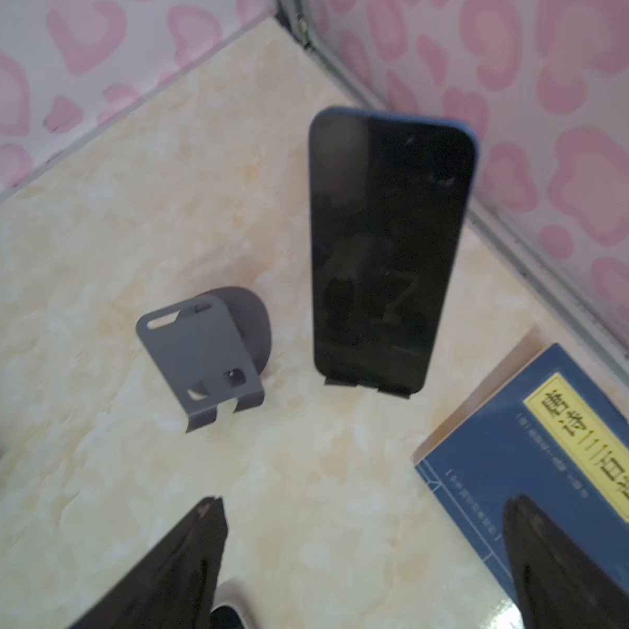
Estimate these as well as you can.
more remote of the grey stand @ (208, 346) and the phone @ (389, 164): The grey stand
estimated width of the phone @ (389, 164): 3 in
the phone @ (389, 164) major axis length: 6 in
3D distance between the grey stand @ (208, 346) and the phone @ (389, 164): 7 in
